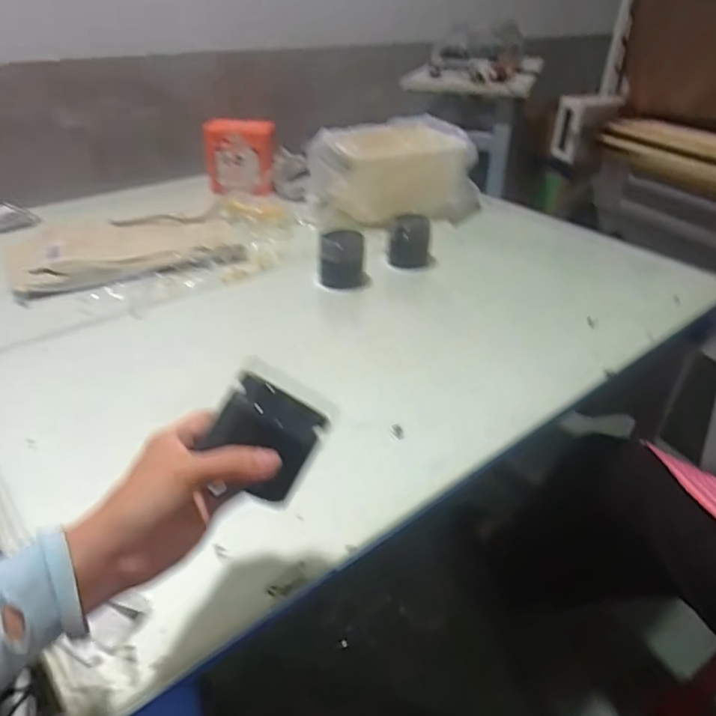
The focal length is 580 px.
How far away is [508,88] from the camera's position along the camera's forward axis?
1.297m

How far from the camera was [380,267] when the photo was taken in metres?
0.883

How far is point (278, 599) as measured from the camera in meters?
0.435

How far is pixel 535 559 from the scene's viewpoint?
0.853 meters

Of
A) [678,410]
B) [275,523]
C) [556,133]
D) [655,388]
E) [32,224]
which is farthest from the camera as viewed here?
[678,410]

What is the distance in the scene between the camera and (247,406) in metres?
0.358

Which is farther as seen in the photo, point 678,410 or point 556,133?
point 678,410

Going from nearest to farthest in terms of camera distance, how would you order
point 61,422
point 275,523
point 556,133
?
point 61,422, point 275,523, point 556,133

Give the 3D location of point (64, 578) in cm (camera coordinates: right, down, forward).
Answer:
(-14.7, 11.1, 29.3)

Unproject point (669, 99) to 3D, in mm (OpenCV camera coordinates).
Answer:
(551, -458, 1035)

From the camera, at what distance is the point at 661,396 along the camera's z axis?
896 millimetres

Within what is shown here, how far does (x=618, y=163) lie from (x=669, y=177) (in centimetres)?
9.2

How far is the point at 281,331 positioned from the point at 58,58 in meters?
0.900

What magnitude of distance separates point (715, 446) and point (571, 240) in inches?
18.78

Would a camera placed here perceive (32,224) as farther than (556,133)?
No

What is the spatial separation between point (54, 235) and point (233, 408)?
2.404 ft

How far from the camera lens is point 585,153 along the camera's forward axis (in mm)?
1084

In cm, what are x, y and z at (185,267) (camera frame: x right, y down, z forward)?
(-24.8, -13.0, 84.1)

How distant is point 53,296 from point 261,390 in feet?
1.798

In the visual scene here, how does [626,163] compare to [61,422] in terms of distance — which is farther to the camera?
[626,163]

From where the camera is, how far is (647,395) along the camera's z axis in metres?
0.878

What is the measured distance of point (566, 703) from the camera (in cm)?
86.2

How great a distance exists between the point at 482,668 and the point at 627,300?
1.846 ft
